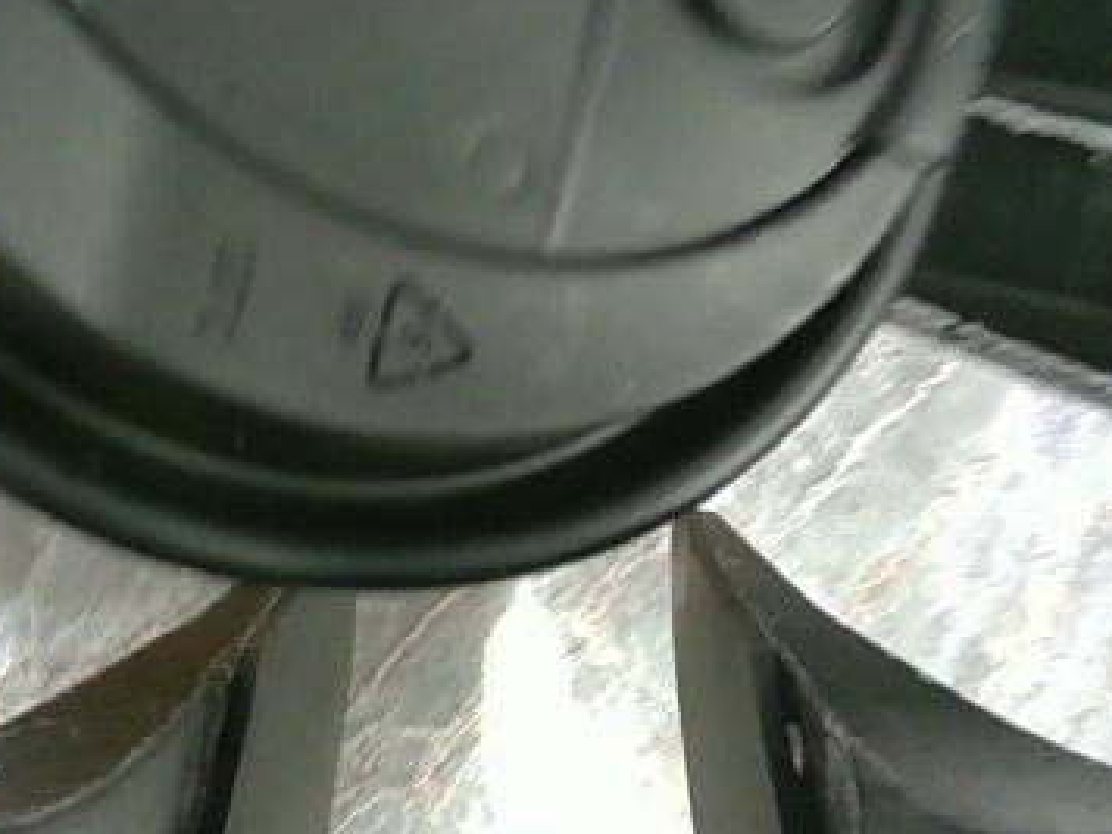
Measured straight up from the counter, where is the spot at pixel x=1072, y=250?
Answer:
about 0.071 meters
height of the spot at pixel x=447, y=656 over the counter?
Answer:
about 0.000 meters
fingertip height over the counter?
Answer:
about 0.025 meters
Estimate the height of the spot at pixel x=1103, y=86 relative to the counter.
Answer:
about 0.076 meters
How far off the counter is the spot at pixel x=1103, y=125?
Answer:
about 0.079 meters
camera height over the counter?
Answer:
about 0.166 meters
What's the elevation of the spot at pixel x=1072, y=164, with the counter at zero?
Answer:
about 0.074 meters
